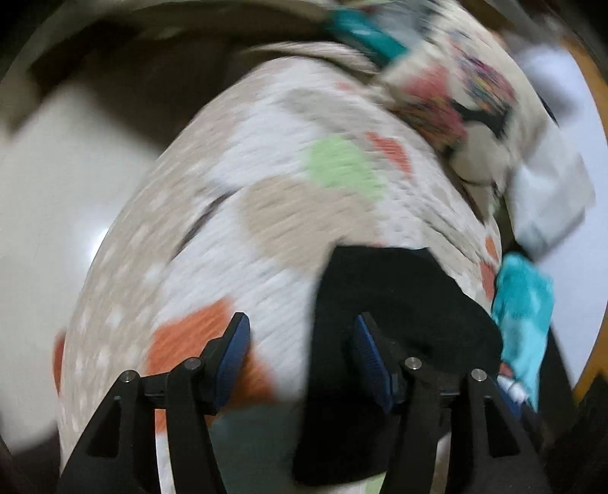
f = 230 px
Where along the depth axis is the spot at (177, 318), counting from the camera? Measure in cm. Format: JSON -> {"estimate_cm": 12.3}
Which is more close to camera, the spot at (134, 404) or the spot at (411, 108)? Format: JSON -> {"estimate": "spot at (134, 404)"}
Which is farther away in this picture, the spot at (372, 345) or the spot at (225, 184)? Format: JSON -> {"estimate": "spot at (225, 184)"}
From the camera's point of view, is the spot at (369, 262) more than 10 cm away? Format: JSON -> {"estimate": true}
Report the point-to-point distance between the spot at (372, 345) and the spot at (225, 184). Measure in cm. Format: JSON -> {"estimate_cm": 14.5}
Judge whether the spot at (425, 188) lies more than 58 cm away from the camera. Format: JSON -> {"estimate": false}
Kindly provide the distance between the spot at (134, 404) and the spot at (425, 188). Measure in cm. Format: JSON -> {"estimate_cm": 37.3}
